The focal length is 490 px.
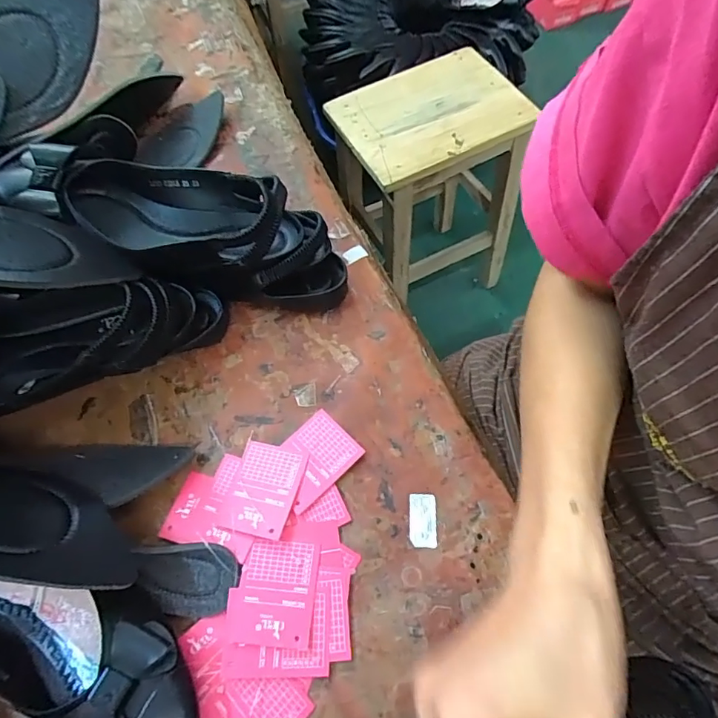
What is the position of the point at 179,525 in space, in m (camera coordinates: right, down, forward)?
(-0.142, 0.132, 0.390)

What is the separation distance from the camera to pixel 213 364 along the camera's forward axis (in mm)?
460

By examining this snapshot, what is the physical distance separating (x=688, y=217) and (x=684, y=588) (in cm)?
28.0

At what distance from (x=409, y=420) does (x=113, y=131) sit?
0.373 m

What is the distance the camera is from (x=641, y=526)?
340 mm

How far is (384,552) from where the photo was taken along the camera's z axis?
380 mm

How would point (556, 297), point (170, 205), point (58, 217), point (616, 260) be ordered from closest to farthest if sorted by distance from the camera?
point (616, 260), point (556, 297), point (58, 217), point (170, 205)

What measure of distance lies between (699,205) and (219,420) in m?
0.371

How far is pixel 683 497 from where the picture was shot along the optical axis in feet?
0.935

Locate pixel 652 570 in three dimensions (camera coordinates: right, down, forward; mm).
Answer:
(212, 153, 356)

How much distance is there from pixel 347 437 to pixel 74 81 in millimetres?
353

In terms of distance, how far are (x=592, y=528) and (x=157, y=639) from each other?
276mm

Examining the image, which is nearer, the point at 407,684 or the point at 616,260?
the point at 616,260

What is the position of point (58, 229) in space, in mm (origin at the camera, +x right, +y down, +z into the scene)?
(-231, -99, 379)

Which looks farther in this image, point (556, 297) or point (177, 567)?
point (177, 567)

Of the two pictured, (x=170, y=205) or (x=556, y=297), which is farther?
(x=170, y=205)

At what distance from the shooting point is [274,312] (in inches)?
18.99

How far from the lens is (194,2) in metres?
0.743

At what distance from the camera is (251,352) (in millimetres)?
464

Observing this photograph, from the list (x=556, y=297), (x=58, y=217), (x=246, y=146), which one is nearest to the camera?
(x=556, y=297)

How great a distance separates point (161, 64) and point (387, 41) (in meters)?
0.729

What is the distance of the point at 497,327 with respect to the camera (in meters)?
1.297

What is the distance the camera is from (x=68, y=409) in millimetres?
445
